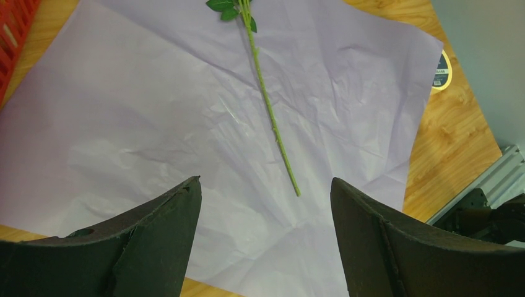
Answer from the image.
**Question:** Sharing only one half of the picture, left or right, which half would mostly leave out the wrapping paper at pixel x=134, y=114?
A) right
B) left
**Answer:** A) right

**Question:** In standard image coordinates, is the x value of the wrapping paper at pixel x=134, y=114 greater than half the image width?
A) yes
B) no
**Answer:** B) no

